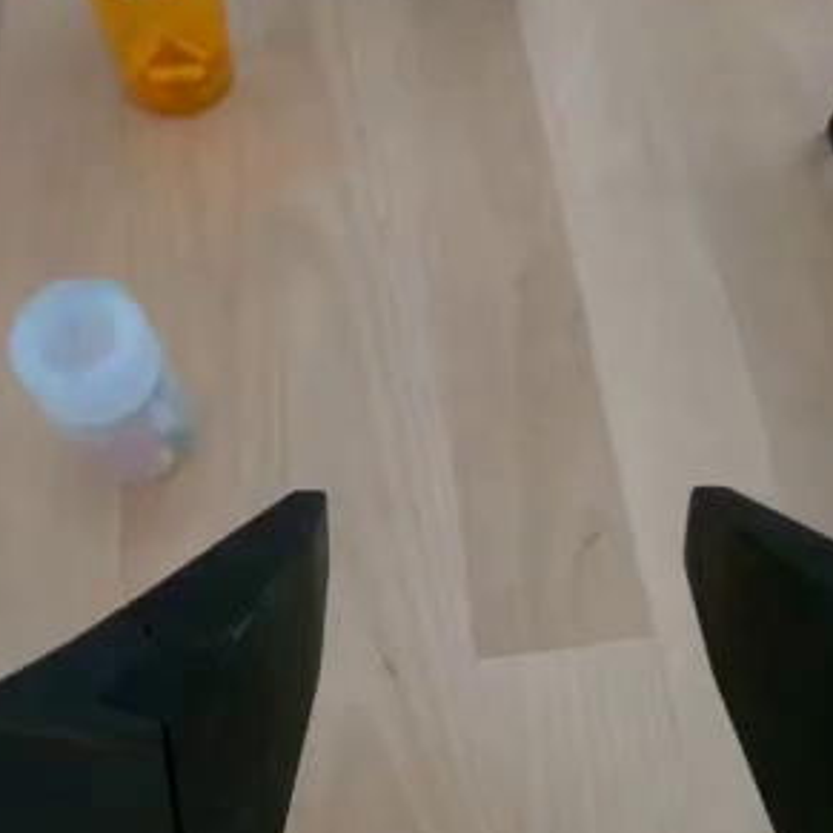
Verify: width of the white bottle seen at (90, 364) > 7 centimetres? no
